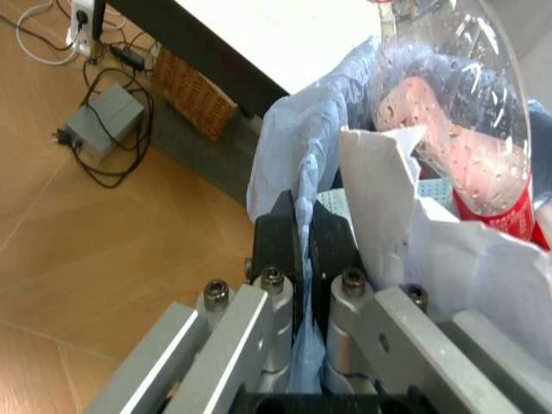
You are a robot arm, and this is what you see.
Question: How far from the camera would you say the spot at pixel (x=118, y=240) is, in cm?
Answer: 86.1 cm

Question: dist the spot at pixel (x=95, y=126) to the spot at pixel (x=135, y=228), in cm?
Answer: 29.7 cm

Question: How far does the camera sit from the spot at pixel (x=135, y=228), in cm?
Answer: 90.5 cm

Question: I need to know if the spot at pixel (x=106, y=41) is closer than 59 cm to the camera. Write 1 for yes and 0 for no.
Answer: 0

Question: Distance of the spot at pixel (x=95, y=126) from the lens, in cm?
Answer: 92.7 cm

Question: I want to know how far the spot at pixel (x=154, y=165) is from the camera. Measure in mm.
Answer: 1045 mm

